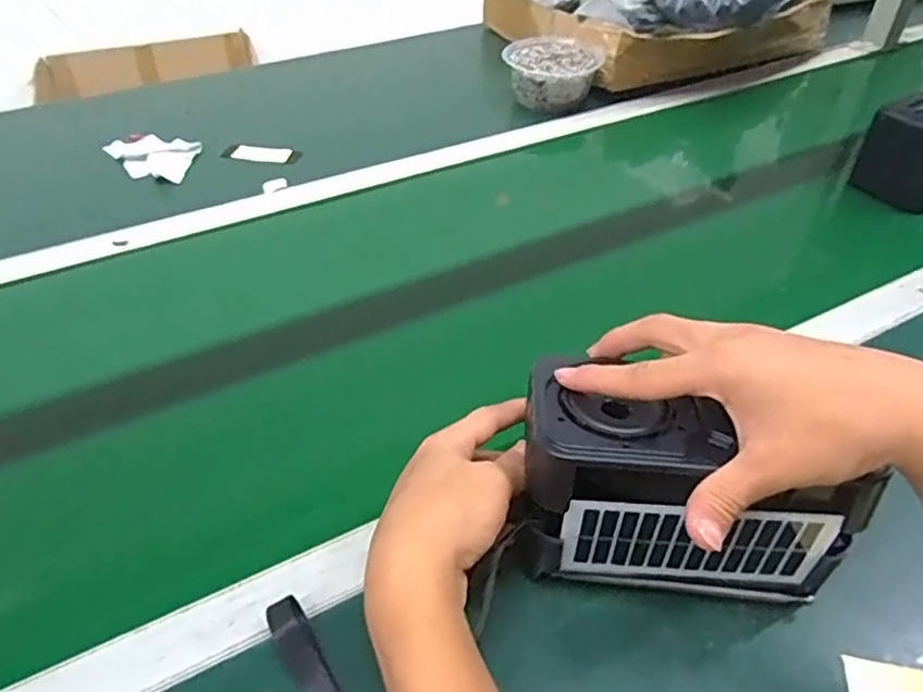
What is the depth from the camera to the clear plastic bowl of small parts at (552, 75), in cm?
92.8
